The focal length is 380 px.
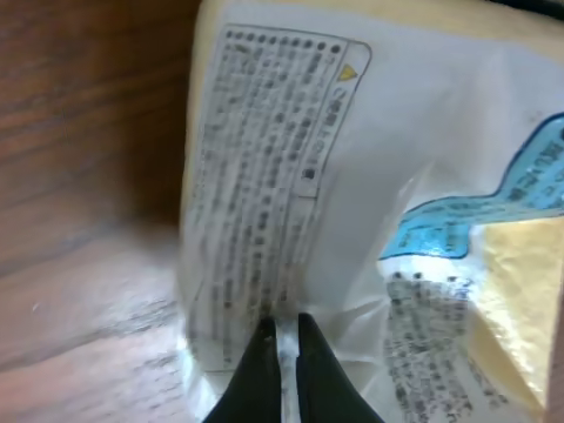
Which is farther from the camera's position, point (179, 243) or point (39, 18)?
point (179, 243)

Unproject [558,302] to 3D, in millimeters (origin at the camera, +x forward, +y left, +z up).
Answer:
(159, -115, -38)

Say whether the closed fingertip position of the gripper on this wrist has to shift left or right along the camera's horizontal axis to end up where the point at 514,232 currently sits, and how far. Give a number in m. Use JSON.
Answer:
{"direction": "right", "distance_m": 0.087}

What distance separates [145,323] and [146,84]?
0.076 metres

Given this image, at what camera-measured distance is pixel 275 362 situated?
0.240 ft

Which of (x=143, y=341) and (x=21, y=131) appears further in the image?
(x=143, y=341)

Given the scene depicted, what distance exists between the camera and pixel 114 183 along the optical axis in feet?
0.368

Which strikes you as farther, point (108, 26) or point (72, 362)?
point (72, 362)

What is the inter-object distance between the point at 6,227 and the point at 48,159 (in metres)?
0.024

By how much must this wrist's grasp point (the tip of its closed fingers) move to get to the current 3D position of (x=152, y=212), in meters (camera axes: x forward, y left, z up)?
(0.022, 0.038, 0.034)

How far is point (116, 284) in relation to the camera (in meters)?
0.120

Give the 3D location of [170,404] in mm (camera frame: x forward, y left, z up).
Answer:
(137, 40, -70)

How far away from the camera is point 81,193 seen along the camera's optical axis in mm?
111

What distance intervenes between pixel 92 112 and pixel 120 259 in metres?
0.045

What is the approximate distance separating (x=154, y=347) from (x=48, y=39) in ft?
0.323

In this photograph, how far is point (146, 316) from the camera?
126mm

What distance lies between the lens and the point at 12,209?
108 mm

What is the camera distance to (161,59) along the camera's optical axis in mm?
106

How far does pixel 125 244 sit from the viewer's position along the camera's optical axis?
11.8cm

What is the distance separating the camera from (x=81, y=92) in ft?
0.340

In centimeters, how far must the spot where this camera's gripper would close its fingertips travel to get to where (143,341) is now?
5.6

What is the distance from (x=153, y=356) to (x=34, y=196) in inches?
2.54

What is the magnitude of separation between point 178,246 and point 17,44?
70mm

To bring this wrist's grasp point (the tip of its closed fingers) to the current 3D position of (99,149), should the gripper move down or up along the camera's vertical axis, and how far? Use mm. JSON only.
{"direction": "up", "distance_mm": 52}

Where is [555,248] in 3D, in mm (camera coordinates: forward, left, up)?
(150, -107, -14)
